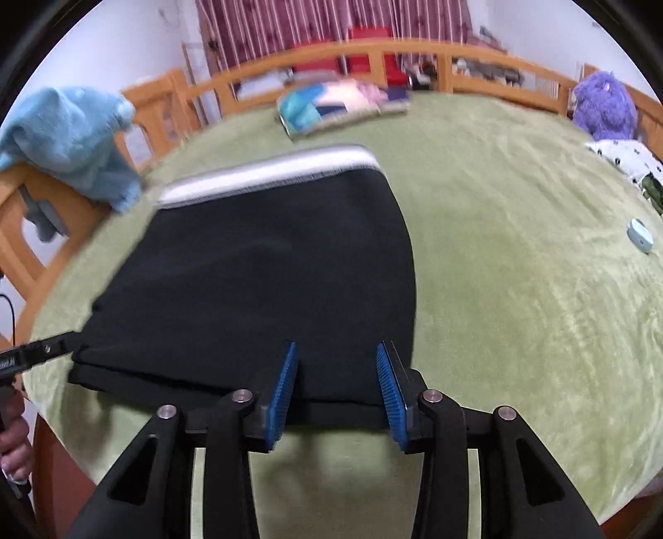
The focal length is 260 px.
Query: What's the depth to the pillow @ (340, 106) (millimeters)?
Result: 511
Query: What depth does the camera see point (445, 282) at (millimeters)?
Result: 205
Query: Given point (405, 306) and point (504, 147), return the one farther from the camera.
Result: point (504, 147)
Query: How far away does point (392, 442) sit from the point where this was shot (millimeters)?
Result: 132
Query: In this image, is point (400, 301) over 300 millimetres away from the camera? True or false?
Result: false
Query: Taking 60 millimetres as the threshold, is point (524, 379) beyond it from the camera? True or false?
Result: true
